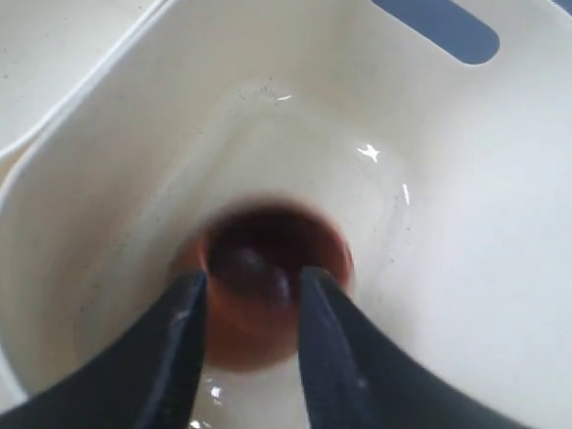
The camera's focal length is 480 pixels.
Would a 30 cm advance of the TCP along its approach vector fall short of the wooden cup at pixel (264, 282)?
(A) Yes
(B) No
B
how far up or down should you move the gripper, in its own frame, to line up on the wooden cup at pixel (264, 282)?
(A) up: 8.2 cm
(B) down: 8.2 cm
B
